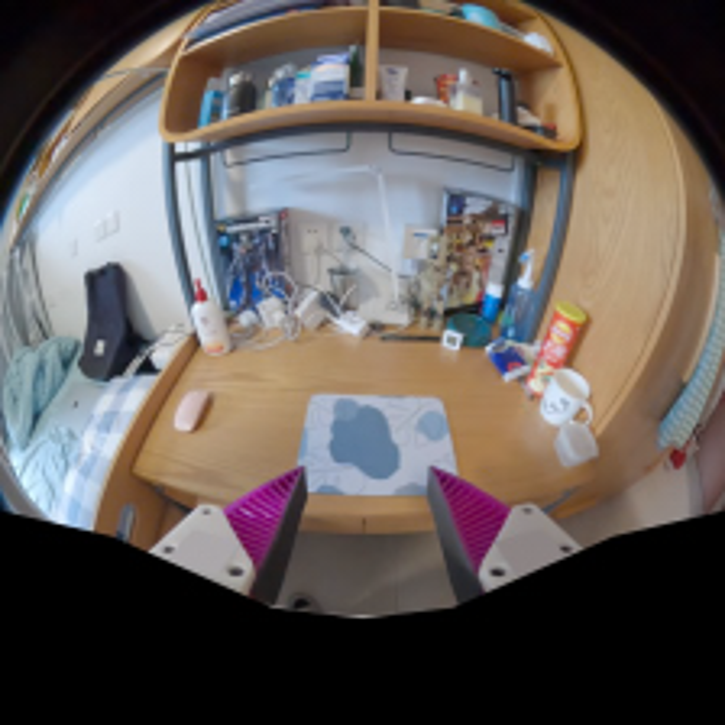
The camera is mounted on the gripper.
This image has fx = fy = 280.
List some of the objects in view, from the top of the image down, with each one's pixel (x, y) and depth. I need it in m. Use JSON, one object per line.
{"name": "clear blue spray bottle", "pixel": [522, 292], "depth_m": 0.626}
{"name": "white power adapter", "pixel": [312, 312], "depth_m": 0.712}
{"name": "white power adapter", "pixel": [270, 312], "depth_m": 0.735}
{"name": "white power adapter", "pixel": [247, 318], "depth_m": 0.777}
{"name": "white power adapter", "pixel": [347, 322], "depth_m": 0.713}
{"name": "white pump bottle", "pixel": [208, 322], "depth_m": 0.603}
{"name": "red chip canister", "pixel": [568, 325], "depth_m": 0.437}
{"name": "white mug", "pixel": [564, 396], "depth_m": 0.440}
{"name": "pink computer mouse", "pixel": [192, 409], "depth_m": 0.499}
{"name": "blue patterned mouse pad", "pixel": [351, 445], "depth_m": 0.476}

